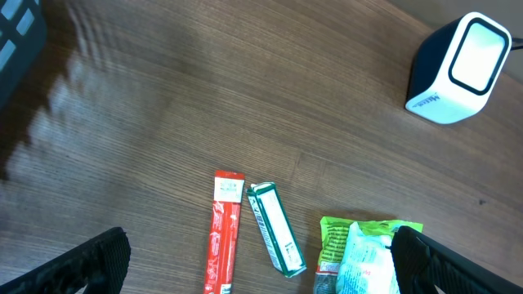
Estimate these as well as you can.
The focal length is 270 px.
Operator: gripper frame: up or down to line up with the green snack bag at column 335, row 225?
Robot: down
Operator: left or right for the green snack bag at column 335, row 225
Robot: right
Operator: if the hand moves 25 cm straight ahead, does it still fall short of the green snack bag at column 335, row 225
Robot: nope
